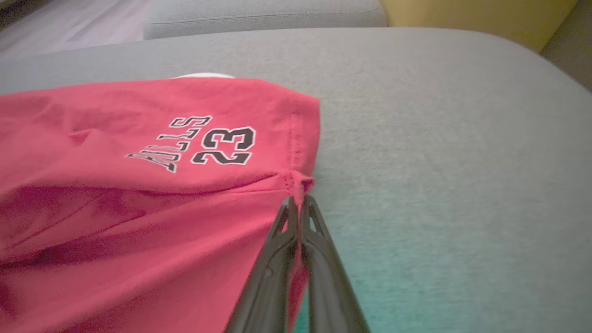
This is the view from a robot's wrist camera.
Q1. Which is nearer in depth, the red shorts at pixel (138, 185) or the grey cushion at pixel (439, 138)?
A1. red shorts

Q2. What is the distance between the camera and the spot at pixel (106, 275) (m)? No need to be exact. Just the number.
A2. 0.11

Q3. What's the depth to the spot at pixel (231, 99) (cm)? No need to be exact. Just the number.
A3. 15

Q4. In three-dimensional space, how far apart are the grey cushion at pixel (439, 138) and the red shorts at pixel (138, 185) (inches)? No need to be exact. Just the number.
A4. 8

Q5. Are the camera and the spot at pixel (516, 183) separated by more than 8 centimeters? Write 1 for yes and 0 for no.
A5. 1

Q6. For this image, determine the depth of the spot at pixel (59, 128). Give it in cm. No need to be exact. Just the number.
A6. 15

